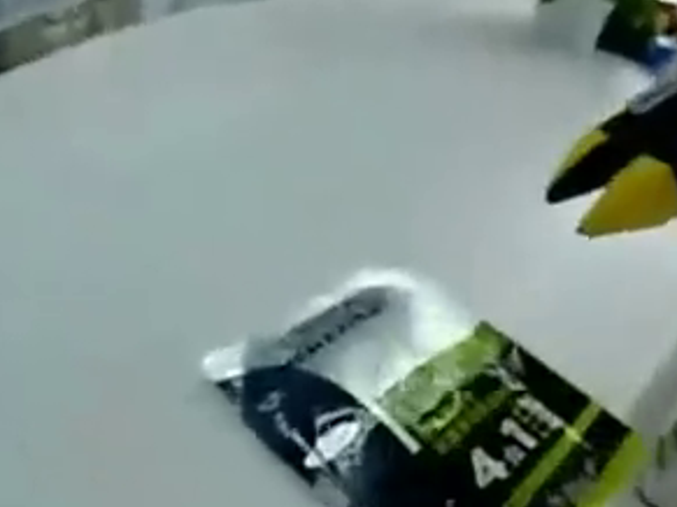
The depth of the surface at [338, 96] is 46.5 centimeters.
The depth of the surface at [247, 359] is 21.2 centimeters.
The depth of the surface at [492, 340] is 22.0 centimeters.
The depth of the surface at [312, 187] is 32.5 centimeters.
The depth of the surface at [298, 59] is 57.2 centimeters.
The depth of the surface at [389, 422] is 18.5 centimeters.
